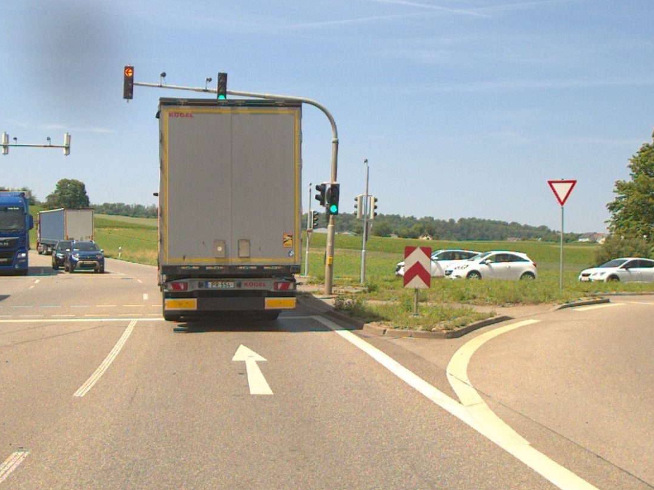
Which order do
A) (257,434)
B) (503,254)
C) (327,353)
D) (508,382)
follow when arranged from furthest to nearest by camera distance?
1. (503,254)
2. (327,353)
3. (508,382)
4. (257,434)

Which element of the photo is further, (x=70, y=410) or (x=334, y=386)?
(x=334, y=386)

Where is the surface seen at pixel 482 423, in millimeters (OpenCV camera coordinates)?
(1382, 1528, 8783)

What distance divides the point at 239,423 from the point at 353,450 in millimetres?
1416

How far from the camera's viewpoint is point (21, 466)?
6.52 meters

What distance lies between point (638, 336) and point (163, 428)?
12626mm

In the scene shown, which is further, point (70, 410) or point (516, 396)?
point (516, 396)

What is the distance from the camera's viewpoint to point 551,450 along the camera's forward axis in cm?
773

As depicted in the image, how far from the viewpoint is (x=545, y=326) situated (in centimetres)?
1922

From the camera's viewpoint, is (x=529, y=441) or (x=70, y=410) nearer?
(x=529, y=441)

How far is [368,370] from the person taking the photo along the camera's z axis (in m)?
12.4

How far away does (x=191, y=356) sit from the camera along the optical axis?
13434 millimetres

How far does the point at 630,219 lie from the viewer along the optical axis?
190 ft

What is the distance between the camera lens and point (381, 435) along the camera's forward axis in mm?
8078

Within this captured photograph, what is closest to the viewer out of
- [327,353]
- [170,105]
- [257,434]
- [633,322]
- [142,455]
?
[142,455]

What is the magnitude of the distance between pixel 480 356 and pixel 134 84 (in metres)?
15.7

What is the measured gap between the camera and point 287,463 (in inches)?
273

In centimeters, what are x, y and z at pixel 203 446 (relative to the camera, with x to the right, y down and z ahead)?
(-96, 149, 745)

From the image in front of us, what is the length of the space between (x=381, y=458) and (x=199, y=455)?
135 cm

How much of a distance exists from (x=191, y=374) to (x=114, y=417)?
3155mm

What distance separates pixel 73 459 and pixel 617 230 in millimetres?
54870

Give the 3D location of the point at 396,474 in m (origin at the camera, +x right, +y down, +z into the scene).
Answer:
(0.48, 1.52, 6.76)

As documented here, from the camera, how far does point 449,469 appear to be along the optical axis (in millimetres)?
6933
